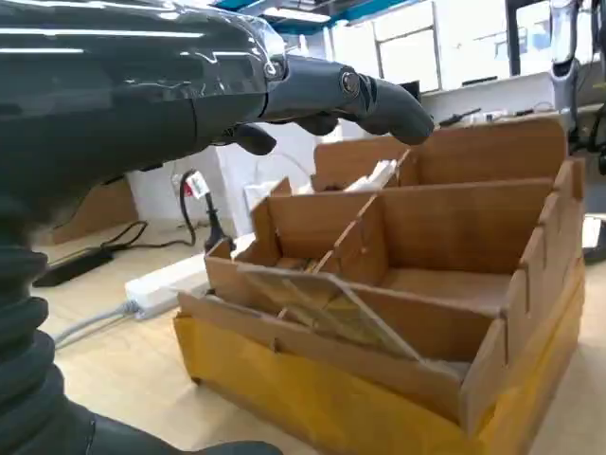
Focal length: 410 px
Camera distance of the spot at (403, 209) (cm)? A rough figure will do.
Close to 25 centimeters.
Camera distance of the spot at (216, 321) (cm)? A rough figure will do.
Close to 24 centimeters.
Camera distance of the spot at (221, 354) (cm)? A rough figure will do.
Close to 25 centimeters.
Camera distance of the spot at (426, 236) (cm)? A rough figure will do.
Close to 25 centimeters.
